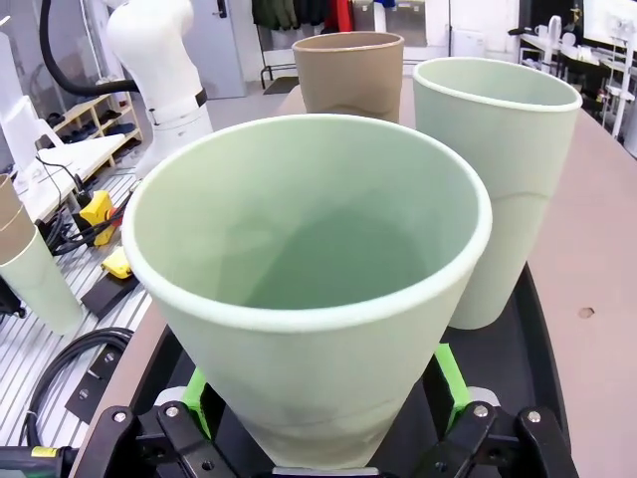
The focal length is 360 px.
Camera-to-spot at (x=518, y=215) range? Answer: 0.140 meters.
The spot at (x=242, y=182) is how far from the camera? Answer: 0.117 meters.
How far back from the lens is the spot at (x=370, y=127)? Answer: 0.106 meters.
